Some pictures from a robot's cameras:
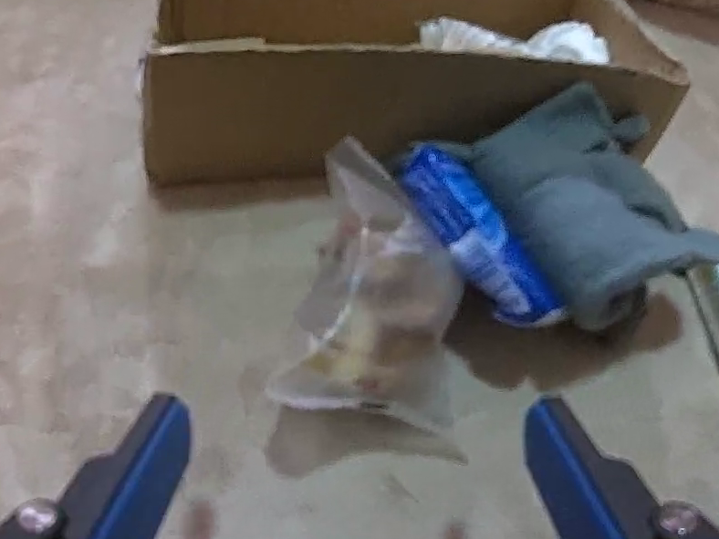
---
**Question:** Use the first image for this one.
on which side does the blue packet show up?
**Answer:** right

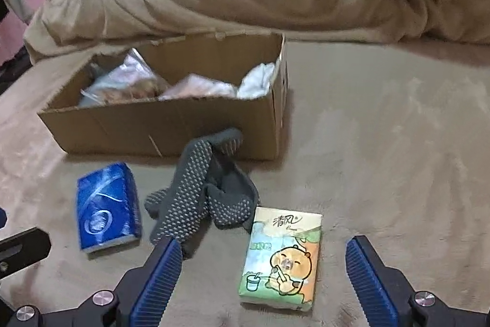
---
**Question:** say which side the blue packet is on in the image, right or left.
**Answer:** left

